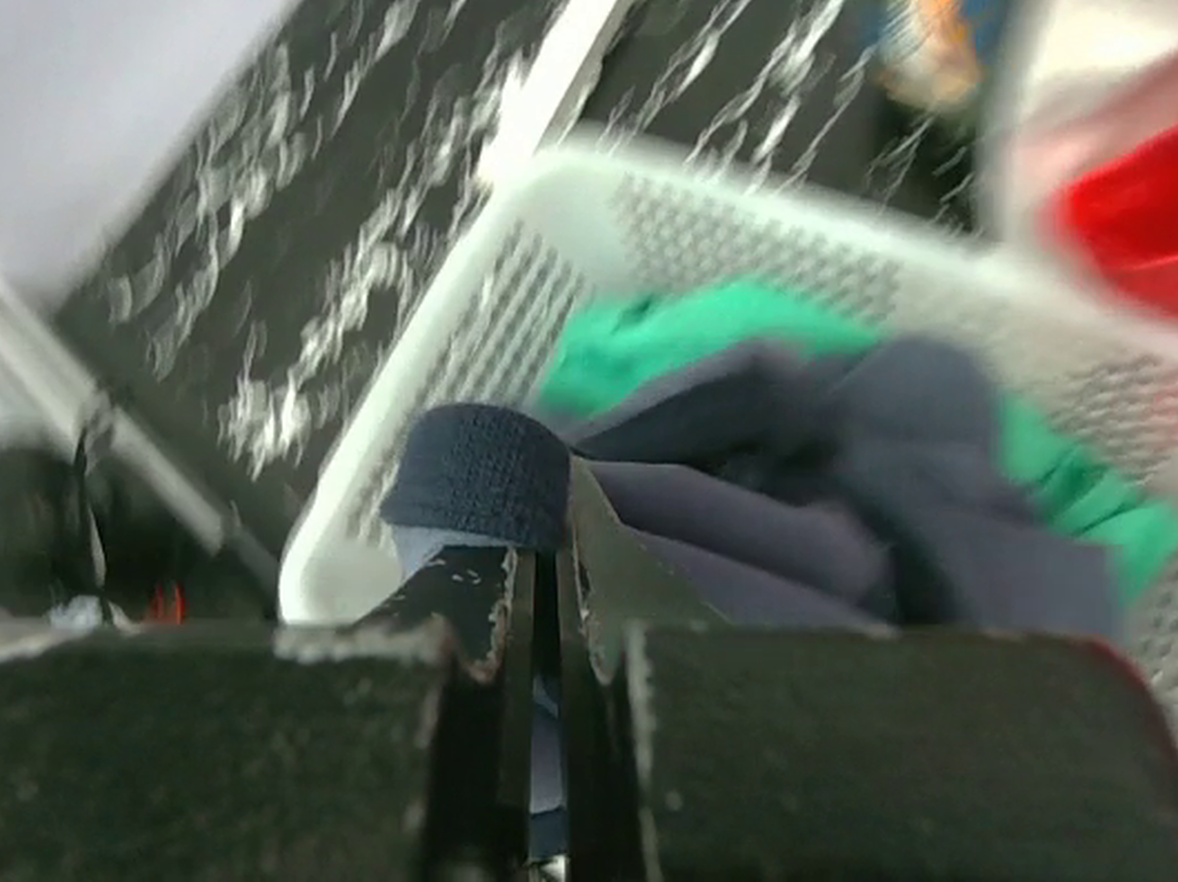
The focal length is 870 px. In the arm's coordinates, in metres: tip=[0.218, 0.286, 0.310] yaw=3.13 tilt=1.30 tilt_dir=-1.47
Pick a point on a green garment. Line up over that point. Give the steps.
Green garment: pixel (621, 343)
Where the gripper would land: (795, 635)
Error right in the image ≈ -0.052 m
Error up in the image ≈ 0.121 m
Image right, in the arm's axes = (cos(yaw), sin(yaw)) = (cos(3.13), sin(3.13)) = (-1.000, 0.012)
Image up, in the arm's axes = (-sin(yaw), cos(yaw)) = (-0.012, -1.000)
Move = error right * image right + error up * image up = -0.052 * (-1.000, 0.012) + 0.121 * (-0.012, -1.000) = (0.051, -0.122) m
Target = tip + move = (0.218, 0.286) + (0.051, -0.122) = (0.269, 0.164) m
Distance to move = sqrt(0.051^2 + (-0.122)^2) = 0.132 m
Lined up before moving (within 0.02 m)? 0.132 >= 0.02, so no
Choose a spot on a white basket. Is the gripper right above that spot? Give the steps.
White basket: pixel (596, 221)
Where the gripper would land: (795, 635)
Error right in the image ≈ -0.066 m
Error up in the image ≈ 0.196 m
Image right, in the arm's axes = (cos(yaw), sin(yaw)) = (cos(3.13), sin(3.13)) = (-1.000, 0.012)
Image up, in the arm's axes = (-sin(yaw), cos(yaw)) = (-0.012, -1.000)
Move = error right * image right + error up * image up = -0.066 * (-1.000, 0.012) + 0.196 * (-0.012, -1.000) = (0.064, -0.197) m
Target = tip + move = (0.218, 0.286) + (0.064, -0.197) = (0.282, 0.089) m
Distance to move = sqrt(0.064^2 + (-0.197)^2) = 0.207 m
Lined up (within 0.02 m)? 0.207 >= 0.02, so no
